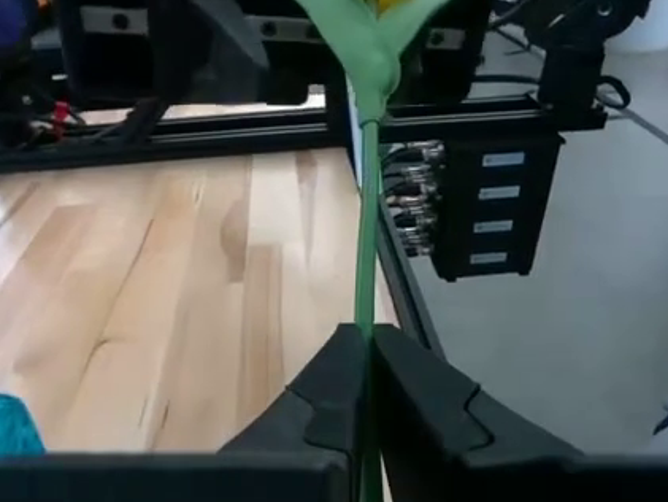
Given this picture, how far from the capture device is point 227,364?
29.7 cm

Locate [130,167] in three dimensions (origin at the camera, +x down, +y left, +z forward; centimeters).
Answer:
(-8.6, 21.1, 52.7)

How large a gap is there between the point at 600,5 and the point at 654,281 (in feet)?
4.60

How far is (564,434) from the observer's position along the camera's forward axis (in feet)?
3.87

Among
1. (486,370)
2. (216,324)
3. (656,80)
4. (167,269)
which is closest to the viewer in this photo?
(216,324)

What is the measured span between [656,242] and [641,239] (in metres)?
0.04

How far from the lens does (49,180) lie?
20.07 inches

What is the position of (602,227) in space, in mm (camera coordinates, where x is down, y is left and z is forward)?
(-83, -979, 1897)

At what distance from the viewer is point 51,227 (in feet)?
1.42

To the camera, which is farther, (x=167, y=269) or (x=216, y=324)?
(x=167, y=269)

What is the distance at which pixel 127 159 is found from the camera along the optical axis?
0.53m

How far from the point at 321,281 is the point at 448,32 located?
0.597 feet

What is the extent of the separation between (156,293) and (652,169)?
2.49 metres

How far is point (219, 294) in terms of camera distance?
35.0 cm

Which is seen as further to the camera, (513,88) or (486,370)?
(486,370)

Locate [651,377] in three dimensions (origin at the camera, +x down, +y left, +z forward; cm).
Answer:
(32.2, -80.6, 131.3)

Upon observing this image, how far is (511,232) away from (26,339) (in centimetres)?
50.5

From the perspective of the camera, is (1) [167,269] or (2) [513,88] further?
(2) [513,88]

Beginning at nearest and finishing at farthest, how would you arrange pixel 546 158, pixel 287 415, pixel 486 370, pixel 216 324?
pixel 287 415 < pixel 216 324 < pixel 546 158 < pixel 486 370

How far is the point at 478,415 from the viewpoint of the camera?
67mm

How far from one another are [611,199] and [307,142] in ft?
6.21

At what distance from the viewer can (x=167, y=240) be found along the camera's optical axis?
1.349 feet

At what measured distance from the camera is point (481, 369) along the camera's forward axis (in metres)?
1.34
